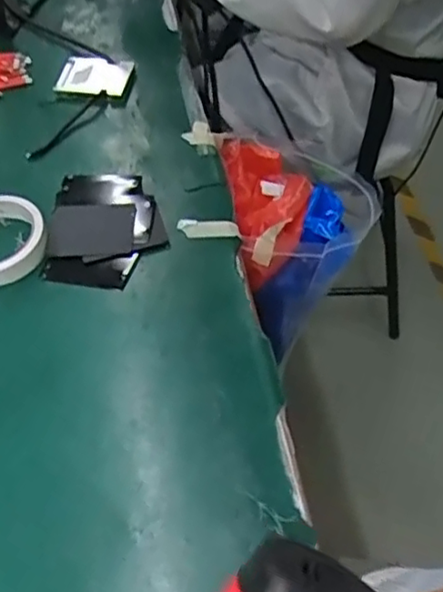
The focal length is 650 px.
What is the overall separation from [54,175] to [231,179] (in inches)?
6.91

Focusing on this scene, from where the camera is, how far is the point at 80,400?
505 millimetres

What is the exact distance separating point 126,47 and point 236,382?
446 mm

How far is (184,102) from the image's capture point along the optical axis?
2.306 ft

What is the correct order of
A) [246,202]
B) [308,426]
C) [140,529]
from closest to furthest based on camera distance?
1. [140,529]
2. [246,202]
3. [308,426]

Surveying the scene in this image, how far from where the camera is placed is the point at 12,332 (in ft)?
1.772

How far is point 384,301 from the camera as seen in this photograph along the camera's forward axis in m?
1.184

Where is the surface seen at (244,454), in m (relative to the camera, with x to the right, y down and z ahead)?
(0.017, 0.115, 0.474)

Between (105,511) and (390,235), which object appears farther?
(390,235)

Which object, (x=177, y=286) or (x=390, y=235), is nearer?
(x=177, y=286)

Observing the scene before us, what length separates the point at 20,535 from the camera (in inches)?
17.81

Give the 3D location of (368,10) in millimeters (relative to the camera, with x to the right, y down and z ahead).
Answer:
(159, -308, 707)

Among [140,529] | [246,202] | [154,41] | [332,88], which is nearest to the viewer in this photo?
[140,529]

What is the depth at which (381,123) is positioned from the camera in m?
0.870

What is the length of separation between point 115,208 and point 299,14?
0.897 feet

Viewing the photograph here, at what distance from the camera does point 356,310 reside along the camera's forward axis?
1208mm

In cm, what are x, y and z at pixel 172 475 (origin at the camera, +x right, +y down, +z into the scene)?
(-3.5, 13.0, 47.0)

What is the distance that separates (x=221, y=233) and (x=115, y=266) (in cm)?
10.0

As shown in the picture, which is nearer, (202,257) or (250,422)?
(250,422)

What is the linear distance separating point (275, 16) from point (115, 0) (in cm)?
24.2

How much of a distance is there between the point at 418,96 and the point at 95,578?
69.7 centimetres

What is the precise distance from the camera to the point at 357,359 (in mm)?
1246

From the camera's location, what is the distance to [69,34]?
0.791 meters
